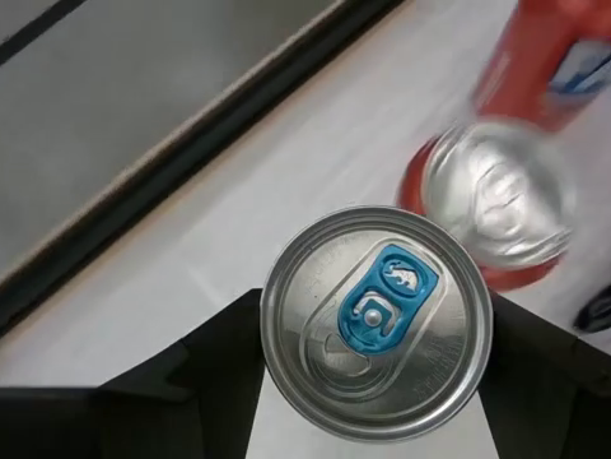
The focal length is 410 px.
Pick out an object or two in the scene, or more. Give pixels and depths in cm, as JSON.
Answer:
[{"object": "blue-tabbed can", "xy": [376, 316], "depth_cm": 9.1}]

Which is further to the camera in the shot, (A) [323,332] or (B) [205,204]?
(B) [205,204]

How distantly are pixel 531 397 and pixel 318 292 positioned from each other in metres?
0.046

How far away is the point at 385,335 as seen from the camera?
0.090 m

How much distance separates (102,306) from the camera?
272mm

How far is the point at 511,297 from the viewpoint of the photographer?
0.250m

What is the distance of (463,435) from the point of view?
234mm

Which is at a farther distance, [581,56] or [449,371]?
[581,56]

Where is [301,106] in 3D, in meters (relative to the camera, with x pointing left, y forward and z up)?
(0.003, 0.296, 0.088)

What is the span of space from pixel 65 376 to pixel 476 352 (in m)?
0.268

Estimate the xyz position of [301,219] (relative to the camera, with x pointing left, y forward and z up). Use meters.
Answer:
(0.003, 0.276, 0.006)

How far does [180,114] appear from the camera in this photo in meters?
1.230

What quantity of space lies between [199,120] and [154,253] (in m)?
0.098

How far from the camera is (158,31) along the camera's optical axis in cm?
130.9

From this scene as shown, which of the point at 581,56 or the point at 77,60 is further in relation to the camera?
the point at 77,60

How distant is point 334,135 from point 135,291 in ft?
0.557

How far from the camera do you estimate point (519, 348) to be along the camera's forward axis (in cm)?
7.2

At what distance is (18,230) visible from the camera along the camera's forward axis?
46.92 inches
